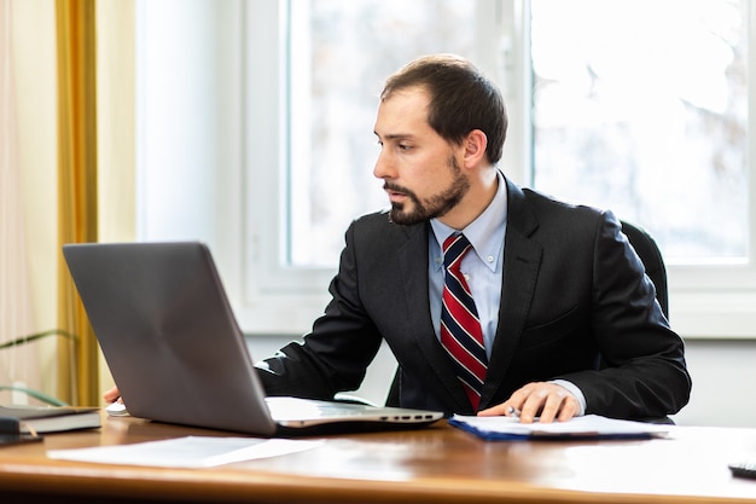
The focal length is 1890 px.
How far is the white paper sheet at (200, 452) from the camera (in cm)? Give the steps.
Edge pixels: (51, 450), (306, 450)
Actual span ~ 33.7 cm
Apparent span = 306 - 51 = 255 px
Distance from the camera = focal length * actual span / apparent span = 1890 * 33.7 / 255 = 249.8 cm
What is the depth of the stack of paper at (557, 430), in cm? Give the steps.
Edge pixels: (455, 427), (668, 427)
Actual span ~ 30.1 cm
Apparent span = 668 - 455 = 213 px
Distance from the camera = focal length * actual span / apparent span = 1890 * 30.1 / 213 = 267.1 cm
